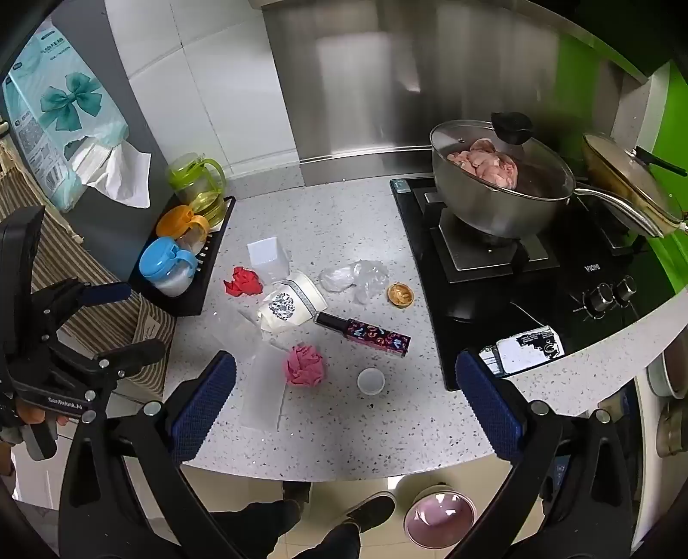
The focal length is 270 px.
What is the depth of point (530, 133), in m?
0.241
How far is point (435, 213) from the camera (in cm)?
39.3
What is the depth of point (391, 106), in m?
0.420
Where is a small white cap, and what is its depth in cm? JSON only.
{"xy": [371, 381], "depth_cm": 29.9}
